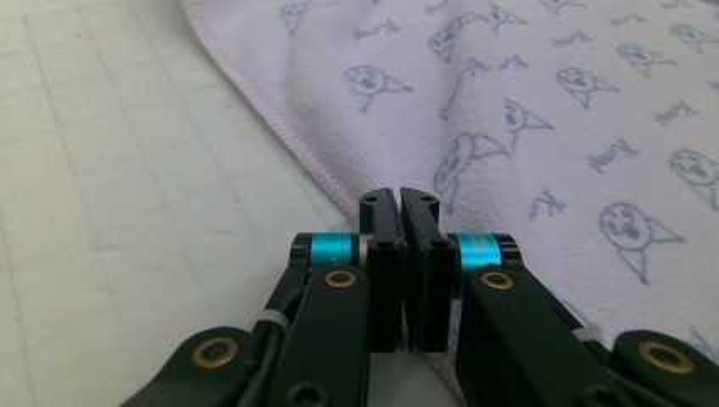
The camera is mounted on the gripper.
> how far apart the spot at x=677, y=36 and the towel at x=550, y=128
A rough figure will do.
Roughly 6 in
> How far away does the towel at x=550, y=128 sit from the point where this was shot? A rough figure will do.
Roughly 6 in
> Check which of the spot at x=677, y=36 and the spot at x=613, y=262 is farther from the camera.
The spot at x=677, y=36
> What is the true 3D distance from the spot at x=329, y=194 to the spot at x=390, y=53? A rough figure will do.
Roughly 4 in
